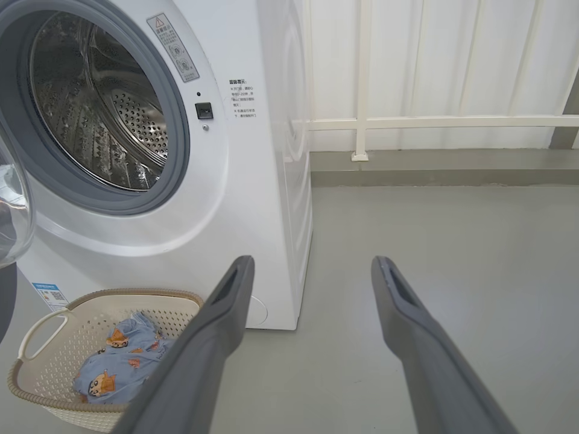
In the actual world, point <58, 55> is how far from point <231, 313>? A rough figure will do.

Approx. 643mm

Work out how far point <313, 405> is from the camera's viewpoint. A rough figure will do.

Approx. 491mm

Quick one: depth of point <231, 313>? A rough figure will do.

Approx. 77mm

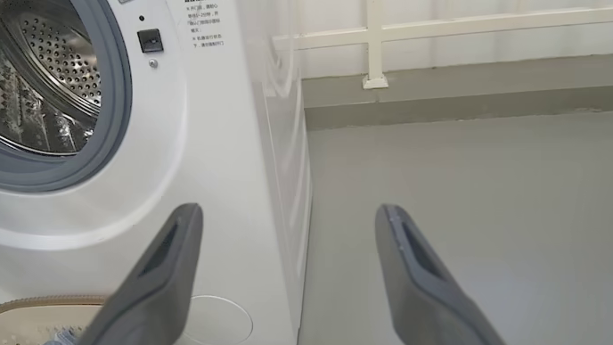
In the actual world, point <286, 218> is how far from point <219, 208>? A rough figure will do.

Approx. 112mm

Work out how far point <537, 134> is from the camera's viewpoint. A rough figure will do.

Approx. 1069mm

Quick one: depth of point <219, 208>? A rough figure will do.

Approx. 477mm

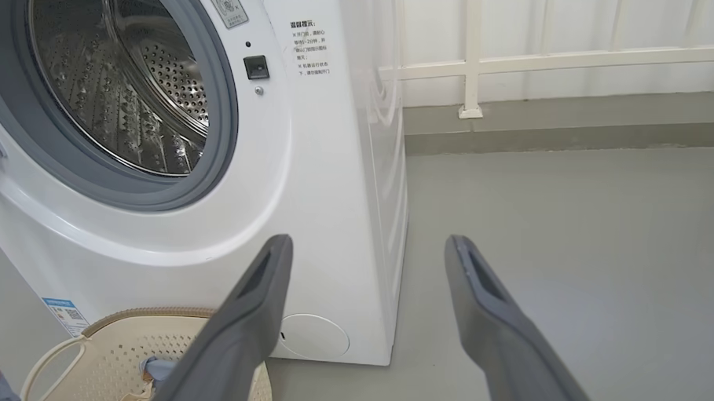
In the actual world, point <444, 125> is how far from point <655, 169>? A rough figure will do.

Approx. 530mm

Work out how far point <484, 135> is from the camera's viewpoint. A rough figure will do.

Approx. 1094mm

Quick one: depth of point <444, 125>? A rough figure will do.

Approx. 1135mm

